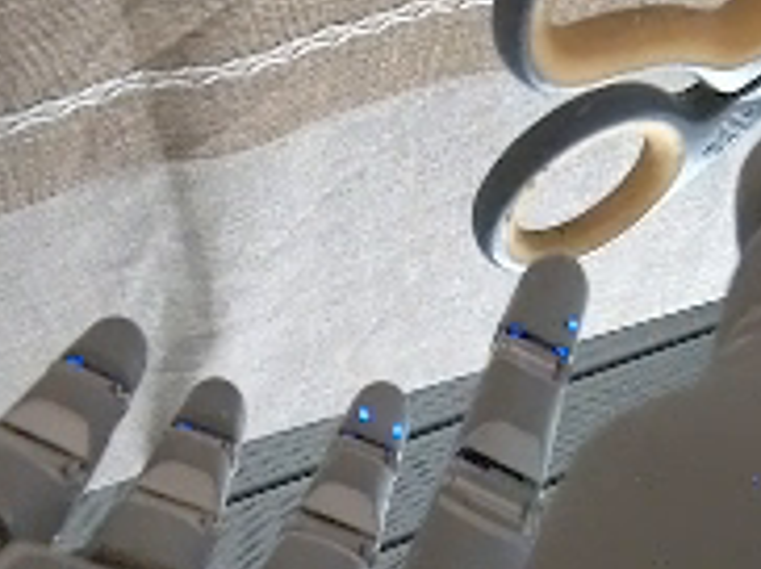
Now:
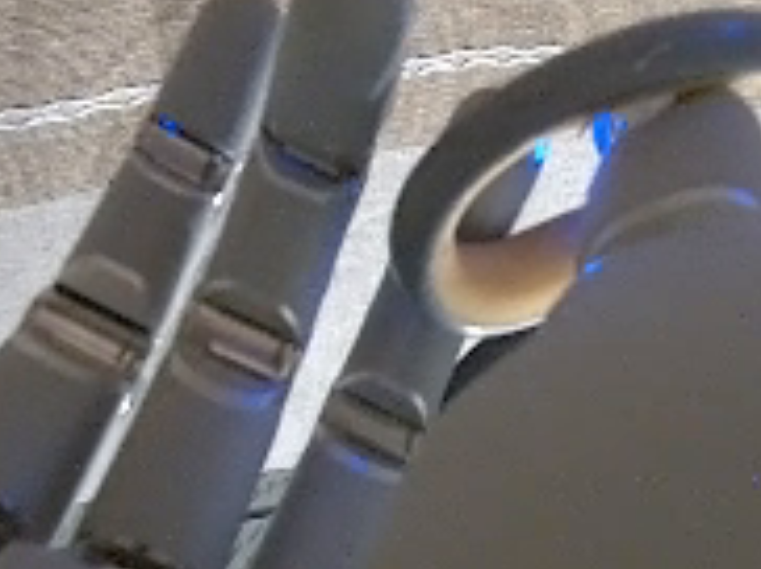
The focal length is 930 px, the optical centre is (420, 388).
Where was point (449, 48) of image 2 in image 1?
[405, 0]
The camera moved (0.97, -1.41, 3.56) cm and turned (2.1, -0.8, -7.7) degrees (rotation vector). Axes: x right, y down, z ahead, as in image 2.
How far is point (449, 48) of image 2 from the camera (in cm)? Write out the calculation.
Match in image 1: (405, 0)
Lens distortion: small, but non-square pixels can throw off triangulation
Estimated depth ~ 57.8 cm
